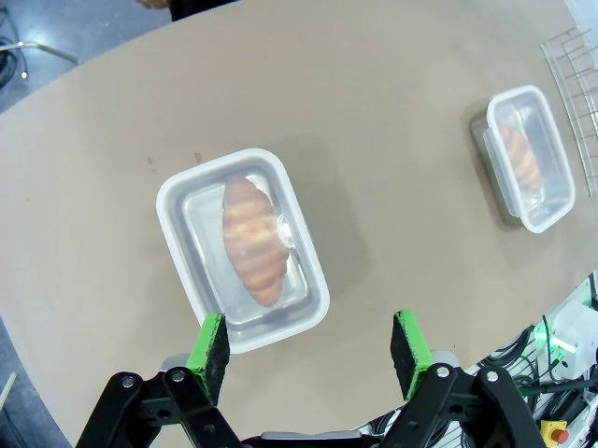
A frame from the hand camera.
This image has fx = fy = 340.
Estimate the distance between the camera and the spot at (440, 259). Answer: 41.4cm.
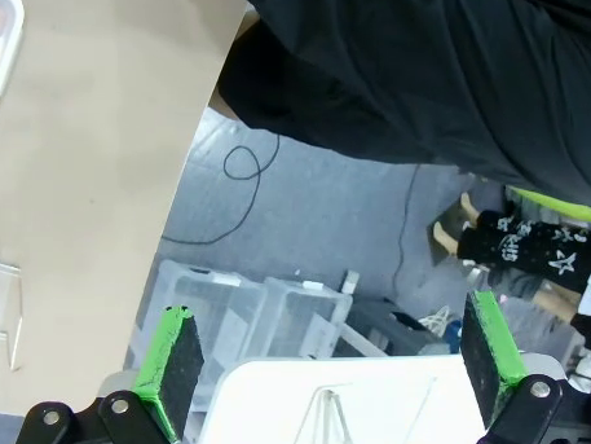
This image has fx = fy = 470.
Estimate the distance between the camera and the spot at (176, 246). Answer: 155.0cm.
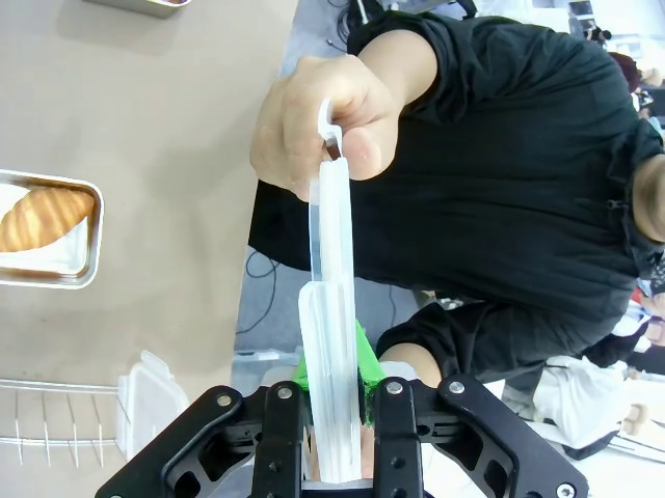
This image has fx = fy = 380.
Estimate the distance between the camera and the spot at (572, 365). Answer: 224.7cm.
